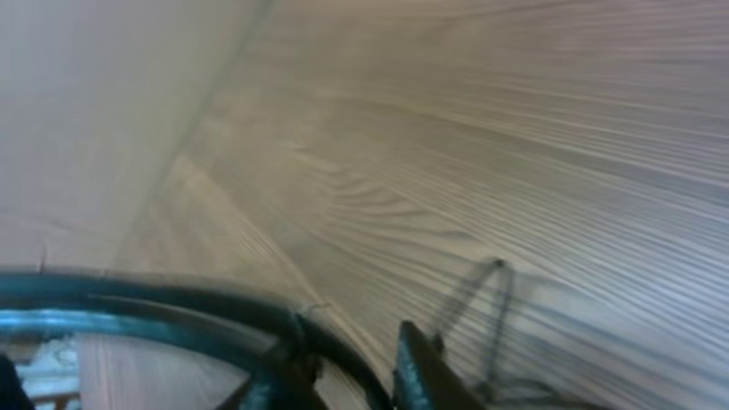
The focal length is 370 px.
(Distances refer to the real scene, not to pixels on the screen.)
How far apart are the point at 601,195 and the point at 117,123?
77.2 centimetres

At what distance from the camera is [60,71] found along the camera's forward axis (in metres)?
0.611

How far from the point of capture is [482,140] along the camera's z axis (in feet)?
1.082

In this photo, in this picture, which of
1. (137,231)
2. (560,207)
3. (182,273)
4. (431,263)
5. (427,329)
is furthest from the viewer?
(137,231)

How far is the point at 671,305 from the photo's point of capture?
0.210 m

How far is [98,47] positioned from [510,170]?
2.313 ft

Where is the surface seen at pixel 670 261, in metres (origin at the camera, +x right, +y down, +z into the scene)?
(0.184, 0.035, 0.218)

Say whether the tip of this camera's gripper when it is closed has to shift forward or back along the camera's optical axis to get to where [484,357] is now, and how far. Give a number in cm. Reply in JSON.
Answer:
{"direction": "forward", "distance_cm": 16.4}

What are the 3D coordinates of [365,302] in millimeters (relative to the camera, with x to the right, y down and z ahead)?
(3, 91, 338)

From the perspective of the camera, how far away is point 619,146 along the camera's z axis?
259 millimetres

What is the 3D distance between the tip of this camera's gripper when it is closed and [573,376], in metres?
0.197

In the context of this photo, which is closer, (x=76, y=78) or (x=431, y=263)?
(x=431, y=263)

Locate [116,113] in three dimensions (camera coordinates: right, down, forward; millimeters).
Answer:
(-454, -166, 680)

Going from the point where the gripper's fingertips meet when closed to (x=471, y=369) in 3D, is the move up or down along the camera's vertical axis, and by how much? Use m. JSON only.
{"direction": "down", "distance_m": 0.083}

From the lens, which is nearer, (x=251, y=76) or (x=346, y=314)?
(x=346, y=314)

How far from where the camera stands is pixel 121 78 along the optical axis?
26.18 inches

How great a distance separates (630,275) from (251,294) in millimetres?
374

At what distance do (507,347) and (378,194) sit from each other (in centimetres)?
18.6

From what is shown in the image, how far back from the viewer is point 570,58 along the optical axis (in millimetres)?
309

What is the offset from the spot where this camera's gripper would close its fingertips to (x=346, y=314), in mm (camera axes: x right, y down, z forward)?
(-13, 70, 251)

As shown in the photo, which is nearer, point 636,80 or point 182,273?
point 636,80

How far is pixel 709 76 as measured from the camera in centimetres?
24.2

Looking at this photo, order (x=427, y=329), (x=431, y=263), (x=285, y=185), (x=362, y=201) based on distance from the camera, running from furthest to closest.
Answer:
(x=285, y=185)
(x=362, y=201)
(x=431, y=263)
(x=427, y=329)

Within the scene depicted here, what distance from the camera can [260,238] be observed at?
47.4 centimetres

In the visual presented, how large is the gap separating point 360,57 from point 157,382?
51.4 cm

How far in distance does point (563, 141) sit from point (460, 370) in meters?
0.189

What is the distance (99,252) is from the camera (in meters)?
0.745
